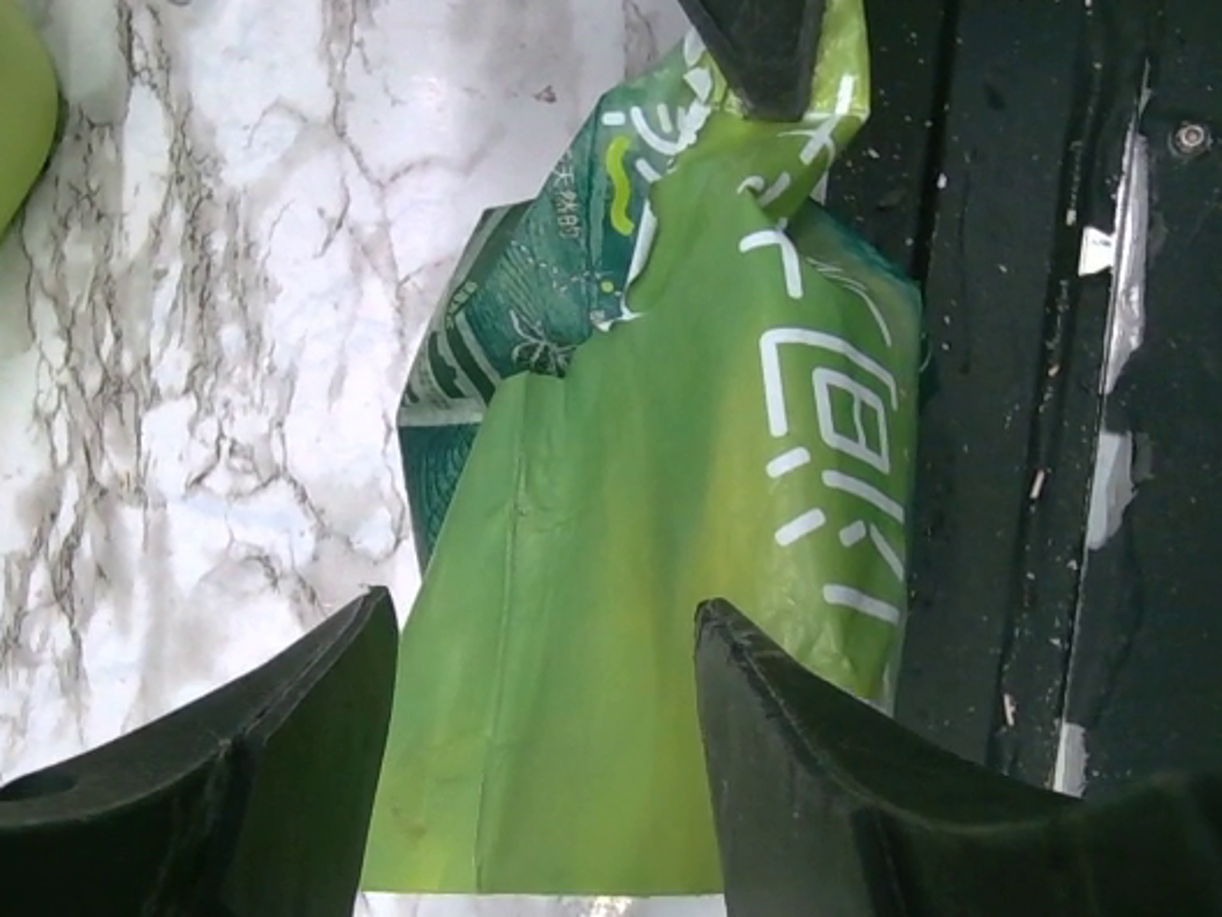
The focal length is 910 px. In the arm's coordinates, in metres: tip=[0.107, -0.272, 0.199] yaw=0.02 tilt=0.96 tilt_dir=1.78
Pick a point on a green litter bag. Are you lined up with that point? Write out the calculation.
Green litter bag: at (718, 448)
Going straight down, the gripper lands at: (598, 610)
Gap right in the picture ~ 0.026 m
Gap up in the picture ~ 0.030 m
Picture right, in the arm's axes = (cos(yaw), sin(yaw)) = (cos(0.02), sin(0.02)) = (1.000, 0.020)
Picture up, in the arm's axes = (-sin(yaw), cos(yaw)) = (-0.020, 1.000)
Move = gap right * picture right + gap up * picture up = 0.026 * (1.000, 0.020) + 0.030 * (-0.020, 1.000) = (0.025, 0.031) m
Target = tip + move = (0.107, -0.272) + (0.025, 0.031) = (0.132, -0.241) m
Distance to move = sqrt(0.025**2 + 0.031**2) = 0.040 m
Lined up (within 0.02 m)? 0.040 >= 0.02, so no
